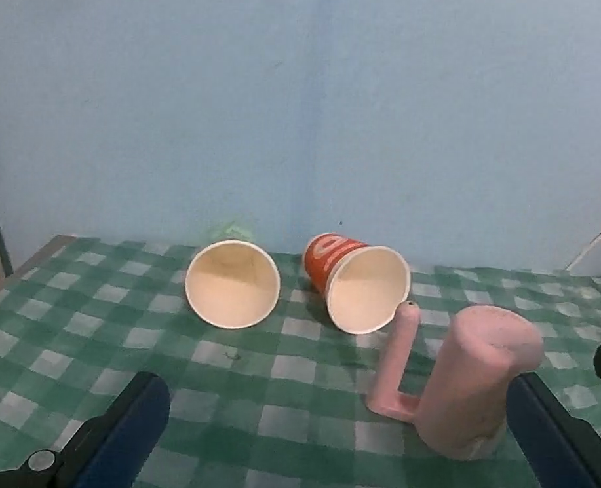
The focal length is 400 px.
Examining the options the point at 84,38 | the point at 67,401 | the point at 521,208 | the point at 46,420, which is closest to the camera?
the point at 46,420

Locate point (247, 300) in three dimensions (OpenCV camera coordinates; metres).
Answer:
(-0.053, 0.056, 0.395)

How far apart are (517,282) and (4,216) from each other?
79.4 cm

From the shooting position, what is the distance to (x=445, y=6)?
406 millimetres

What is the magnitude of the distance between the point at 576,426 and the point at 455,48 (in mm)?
476

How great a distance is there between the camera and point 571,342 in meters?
0.381

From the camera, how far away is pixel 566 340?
386 millimetres

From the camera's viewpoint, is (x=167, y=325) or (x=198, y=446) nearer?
(x=198, y=446)

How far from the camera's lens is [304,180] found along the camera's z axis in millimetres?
504

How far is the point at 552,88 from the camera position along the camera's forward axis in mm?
438

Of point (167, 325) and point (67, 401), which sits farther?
point (167, 325)

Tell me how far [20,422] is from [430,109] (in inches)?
21.04

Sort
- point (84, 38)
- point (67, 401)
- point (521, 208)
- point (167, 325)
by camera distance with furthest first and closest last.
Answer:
point (521, 208) → point (84, 38) → point (167, 325) → point (67, 401)

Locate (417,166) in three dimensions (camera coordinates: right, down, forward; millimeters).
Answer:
(148, -100, 493)

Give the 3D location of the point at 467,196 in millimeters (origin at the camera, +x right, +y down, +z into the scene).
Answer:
(223, -65, 508)

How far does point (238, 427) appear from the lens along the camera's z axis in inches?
10.56

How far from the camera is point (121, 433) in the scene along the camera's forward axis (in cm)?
7.8

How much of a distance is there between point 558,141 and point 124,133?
58.8 centimetres

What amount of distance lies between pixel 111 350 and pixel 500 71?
539 mm

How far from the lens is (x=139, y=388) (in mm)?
93

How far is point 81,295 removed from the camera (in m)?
0.396

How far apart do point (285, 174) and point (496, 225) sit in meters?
0.303

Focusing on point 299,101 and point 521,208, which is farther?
point 521,208
